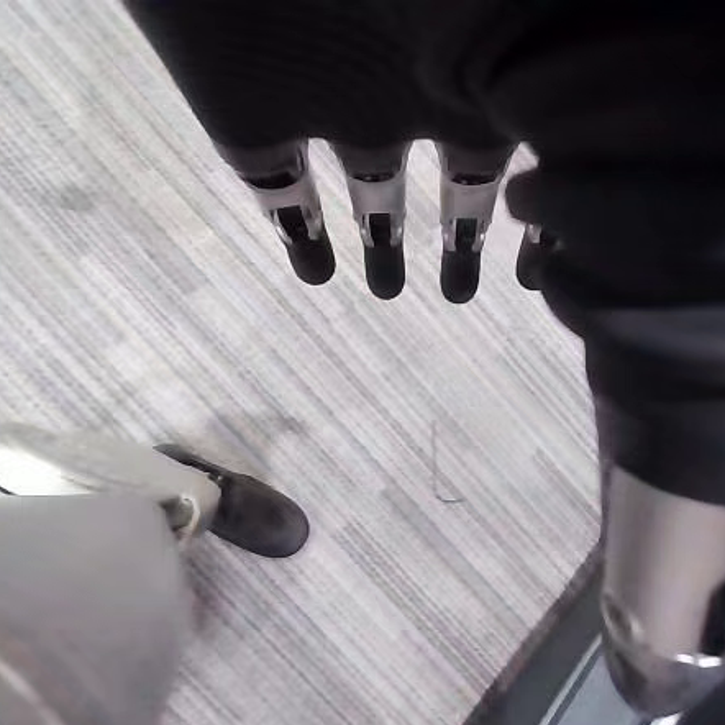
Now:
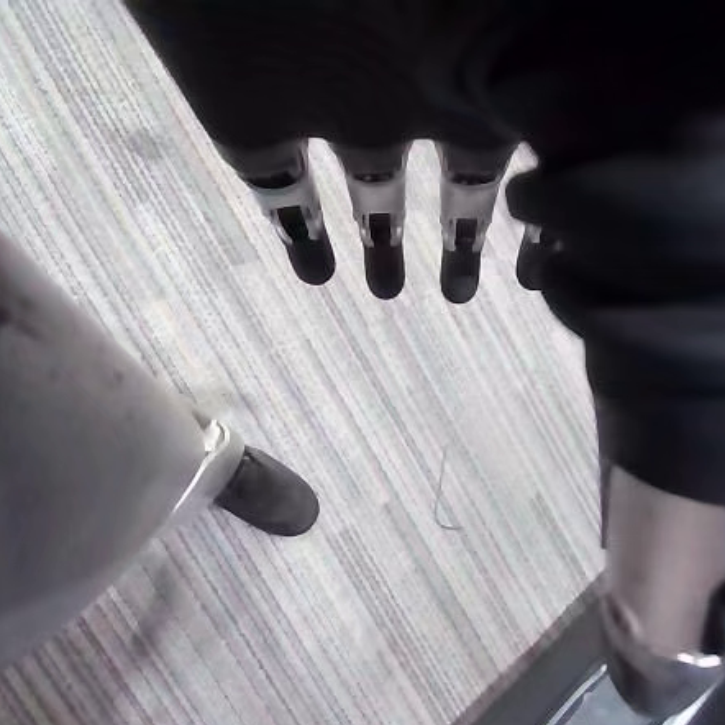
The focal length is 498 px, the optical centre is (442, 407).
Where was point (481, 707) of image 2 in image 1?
[517, 666]
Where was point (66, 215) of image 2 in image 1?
[17, 284]
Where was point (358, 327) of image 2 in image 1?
[321, 326]
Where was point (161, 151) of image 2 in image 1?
[93, 201]
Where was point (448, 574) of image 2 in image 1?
[460, 546]
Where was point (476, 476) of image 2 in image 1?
[470, 446]
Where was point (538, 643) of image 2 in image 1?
[564, 594]
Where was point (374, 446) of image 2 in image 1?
[360, 438]
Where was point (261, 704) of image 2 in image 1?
[300, 700]
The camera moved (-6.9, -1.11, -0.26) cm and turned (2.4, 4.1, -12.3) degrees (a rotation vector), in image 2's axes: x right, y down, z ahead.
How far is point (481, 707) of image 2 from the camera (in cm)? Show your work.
In image 1: (517, 666)
Lens distortion: small
With the camera's turn undone = (517, 666) rotated by (-2.4, -4.1, 12.3) degrees = (422, 698)
Disparity in x = 422 - 481 = -59 px
Pixels from centre = 422 - 442 = -20 px
Depth = (focal length * move right - pixels from centre * move ahead) / disparity = (498 * (-6.9) - (-20) * (-0.26)) / (-59) = (-3436.2 - 5.2) / (-59) = -3441.4 / (-59) = 58.3 cm
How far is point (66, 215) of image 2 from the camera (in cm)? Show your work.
In image 1: (17, 284)
Lens distortion: small
With the camera's turn undone = (17, 284) rotated by (-2.4, -4.1, 12.3) degrees = (-5, 203)
Disparity in x = -5 - 66 = -71 px
Pixels from centre = -5 - 442 = -447 px
Depth = (focal length * move right - pixels from centre * move ahead) / disparity = (498 * (-6.9) - (-447) * (-0.26)) / (-71) = (-3436.2 - 116.22) / (-71) = -3552.42 / (-71) = 50.0 cm
